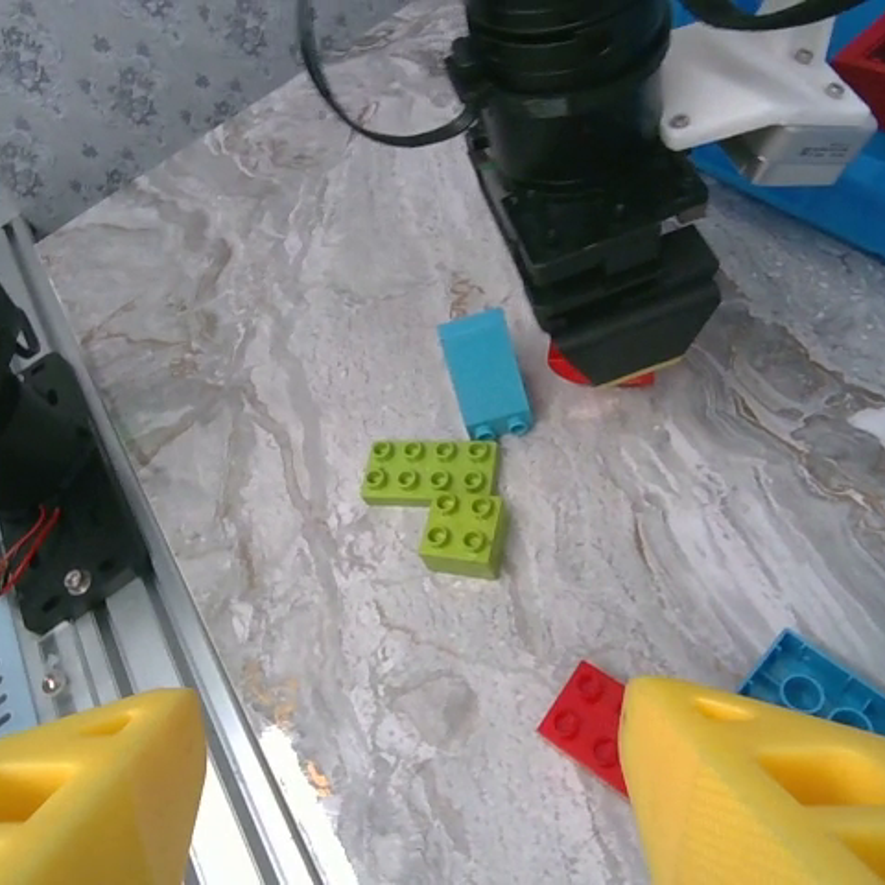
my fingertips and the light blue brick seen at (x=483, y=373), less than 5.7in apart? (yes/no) no
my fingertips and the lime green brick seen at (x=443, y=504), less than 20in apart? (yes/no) yes
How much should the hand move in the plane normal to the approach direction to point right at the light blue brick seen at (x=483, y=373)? right by 1.5in, down by 1.6in
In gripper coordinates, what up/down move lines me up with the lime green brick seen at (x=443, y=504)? down by 3.5in
